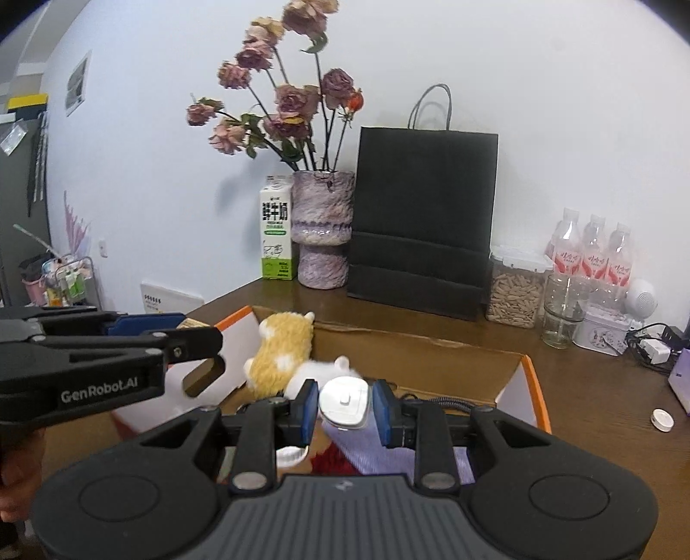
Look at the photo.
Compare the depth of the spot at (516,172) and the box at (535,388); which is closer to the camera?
The box at (535,388).
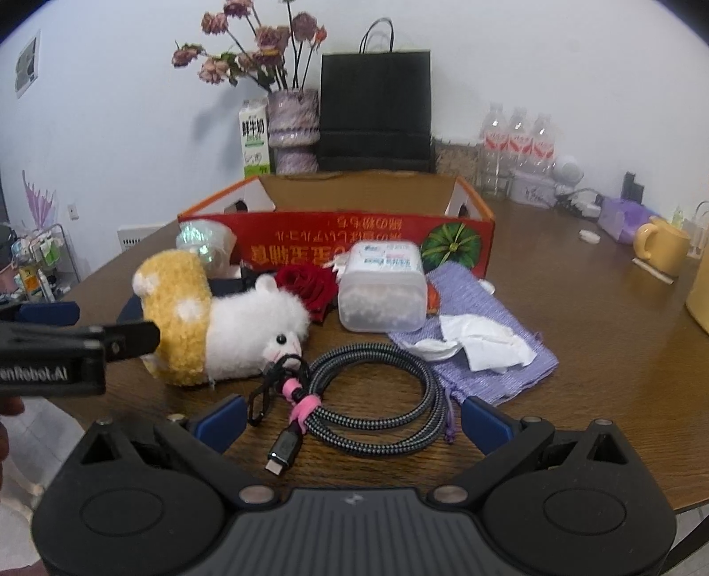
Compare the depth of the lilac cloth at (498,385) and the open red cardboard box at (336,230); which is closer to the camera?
The lilac cloth.
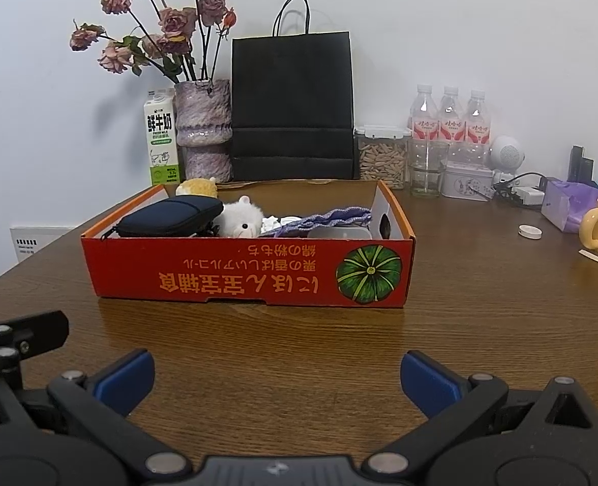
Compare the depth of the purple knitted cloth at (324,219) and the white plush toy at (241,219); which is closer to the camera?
The purple knitted cloth.
